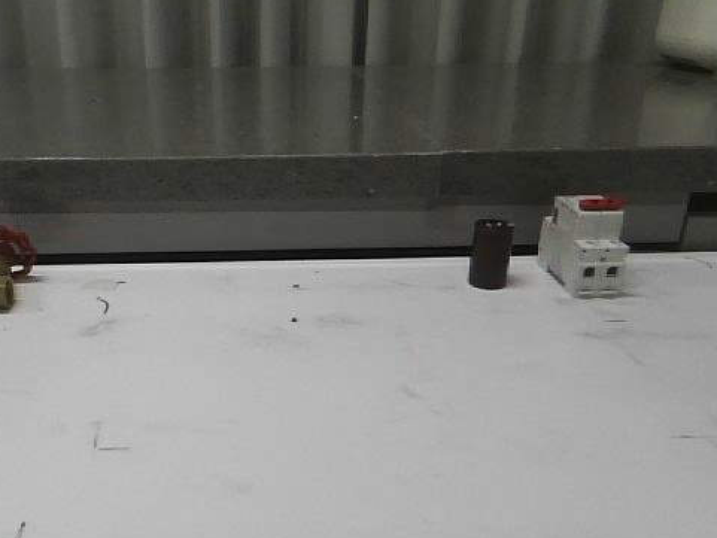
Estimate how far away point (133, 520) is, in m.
0.351
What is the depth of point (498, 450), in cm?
39.8
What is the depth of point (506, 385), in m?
0.462
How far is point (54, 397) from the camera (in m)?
0.454
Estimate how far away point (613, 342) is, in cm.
50.8
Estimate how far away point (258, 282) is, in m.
0.620
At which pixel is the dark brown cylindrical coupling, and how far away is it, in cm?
(489, 255), 57.7 cm
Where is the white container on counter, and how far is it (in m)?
(693, 18), 1.012 m
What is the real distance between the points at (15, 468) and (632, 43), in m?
1.305
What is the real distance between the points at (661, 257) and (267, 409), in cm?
42.3
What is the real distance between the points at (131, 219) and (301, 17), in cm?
75.5
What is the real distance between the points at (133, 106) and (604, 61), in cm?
81.4
